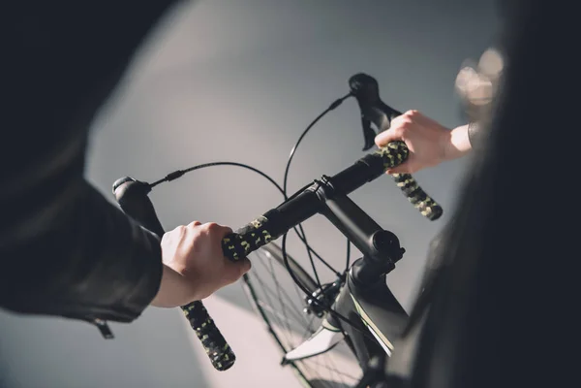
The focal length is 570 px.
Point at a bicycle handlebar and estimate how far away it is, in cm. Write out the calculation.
Location: (290, 208)
Edge pixels: (183, 307), (398, 141)
Apparent span = √((398 − 183)² + (307 − 141)²) = 272 px
Actual span ≈ 36.0 cm
Depth = focal length × actual span ÷ apparent span = 570 × 36.0 ÷ 272 = 75.4 cm
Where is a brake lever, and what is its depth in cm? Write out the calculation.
Location: (371, 107)
Edge pixels: (361, 73), (374, 144)
Apparent span = √((374 − 361)² + (144 − 73)²) = 72 px
Actual span ≈ 11.2 cm
Depth = focal length × actual span ÷ apparent span = 570 × 11.2 ÷ 72 = 88.7 cm
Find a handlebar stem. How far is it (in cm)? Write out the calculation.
Location: (359, 233)
Edge pixels: (321, 179), (388, 272)
Apparent span = √((388 − 321)² + (272 − 179)²) = 115 px
Actual span ≈ 13.9 cm
Depth = focal length × actual span ÷ apparent span = 570 × 13.9 ÷ 115 = 68.9 cm
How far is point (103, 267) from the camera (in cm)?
51.8
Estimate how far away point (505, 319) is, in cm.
39.3
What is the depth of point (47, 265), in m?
0.470
